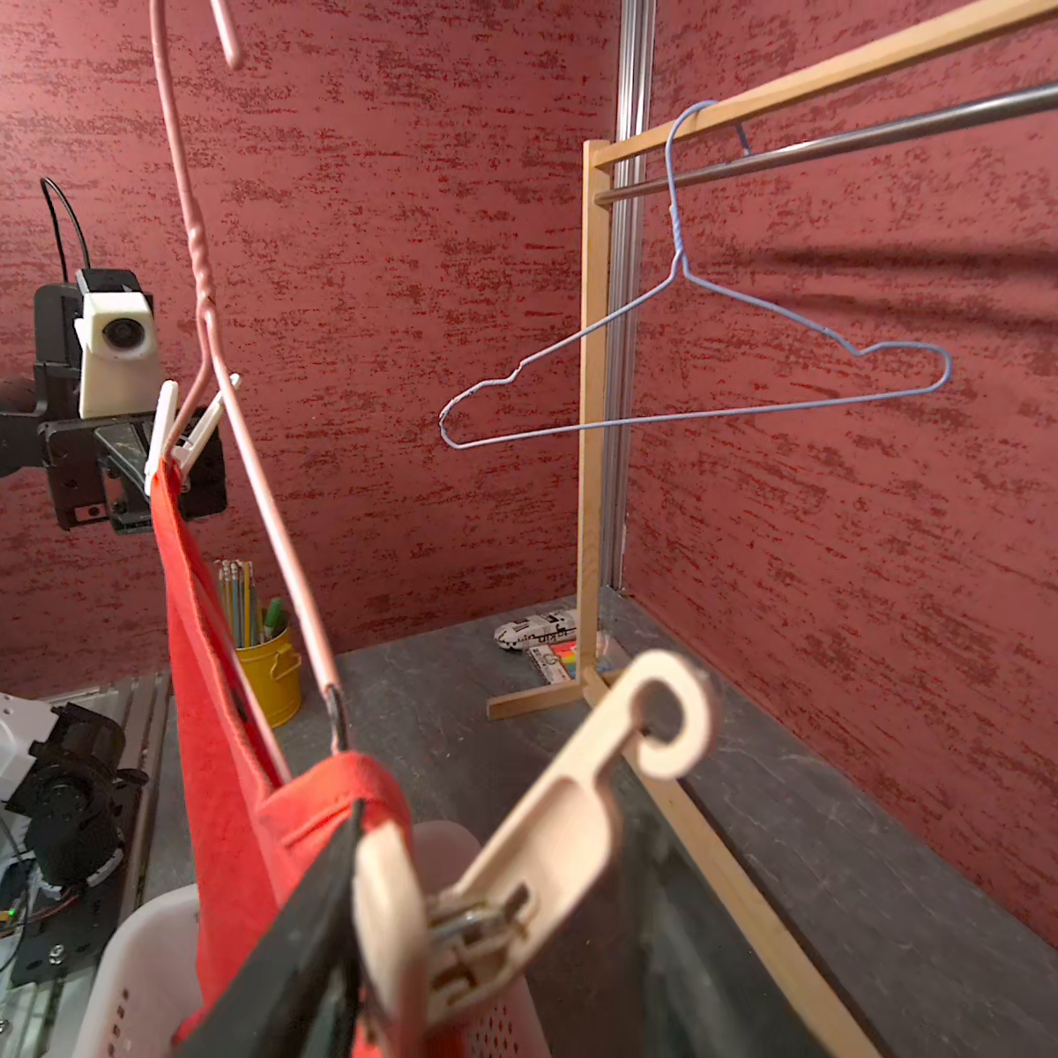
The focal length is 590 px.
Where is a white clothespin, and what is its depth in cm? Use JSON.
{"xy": [518, 909], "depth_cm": 8.3}
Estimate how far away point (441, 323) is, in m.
0.844
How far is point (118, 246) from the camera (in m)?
0.679
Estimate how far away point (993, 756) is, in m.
0.528
